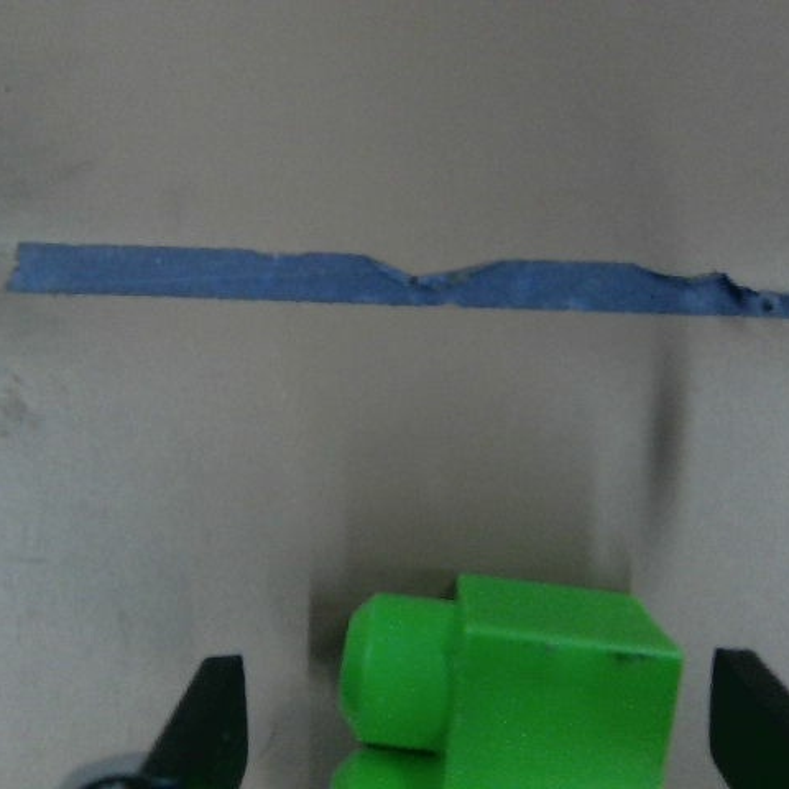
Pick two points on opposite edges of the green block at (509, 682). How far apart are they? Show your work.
True span ≈ 6.0 cm
Opposite edges: (341, 682), (678, 682)
Apparent span = 678 - 341 = 337 px
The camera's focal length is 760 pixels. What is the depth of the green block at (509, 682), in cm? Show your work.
Distance from the camera = focal length * true span / apparent span = 760 * 6.0 / 337 = 13.5 cm
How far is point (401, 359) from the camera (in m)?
0.159
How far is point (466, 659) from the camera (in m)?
0.130
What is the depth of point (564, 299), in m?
0.158
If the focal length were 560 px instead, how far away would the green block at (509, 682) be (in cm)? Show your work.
Distance from the camera = focal length * true span / apparent span = 560 * 6.0 / 337 = 10.0 cm
